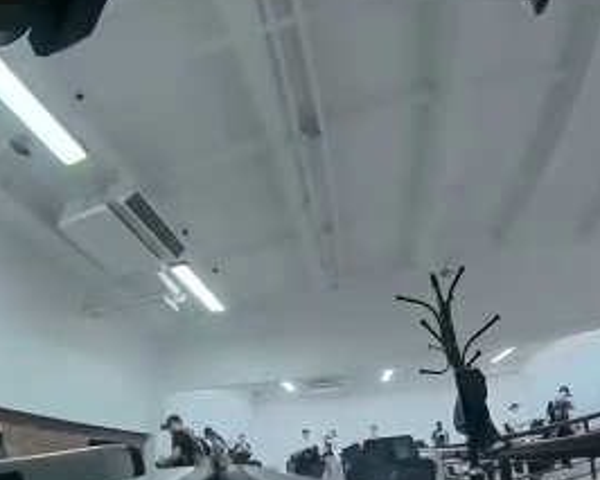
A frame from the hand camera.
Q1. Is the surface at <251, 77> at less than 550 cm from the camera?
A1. yes

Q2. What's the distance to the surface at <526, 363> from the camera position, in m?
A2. Estimated at 5.502 m.

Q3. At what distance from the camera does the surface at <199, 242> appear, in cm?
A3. 434.9 cm.

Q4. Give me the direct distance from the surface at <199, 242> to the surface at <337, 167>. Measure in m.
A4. Just about 1.951 m.

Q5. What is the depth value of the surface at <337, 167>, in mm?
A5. Roughly 3883 mm from the viewpoint.

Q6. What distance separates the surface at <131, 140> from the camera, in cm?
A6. Approximately 299.8 cm.

